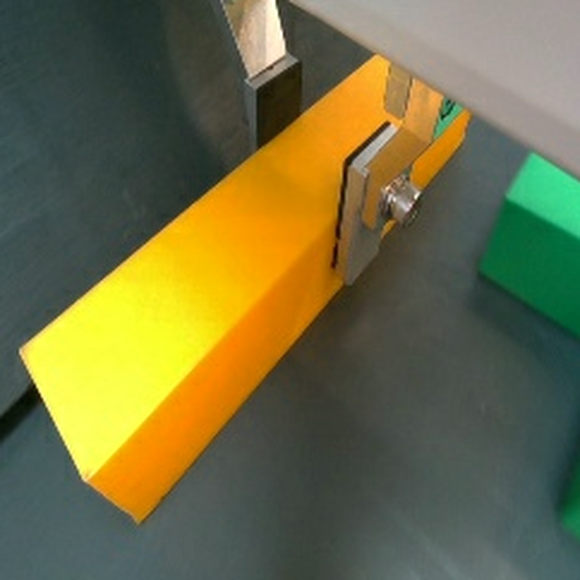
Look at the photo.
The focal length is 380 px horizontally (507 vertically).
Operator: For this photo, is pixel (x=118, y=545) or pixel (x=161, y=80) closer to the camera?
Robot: Should be pixel (x=118, y=545).
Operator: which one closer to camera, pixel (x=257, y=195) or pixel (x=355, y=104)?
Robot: Pretty sure it's pixel (x=257, y=195).
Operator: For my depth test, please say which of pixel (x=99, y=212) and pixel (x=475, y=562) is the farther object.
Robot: Pixel (x=99, y=212).
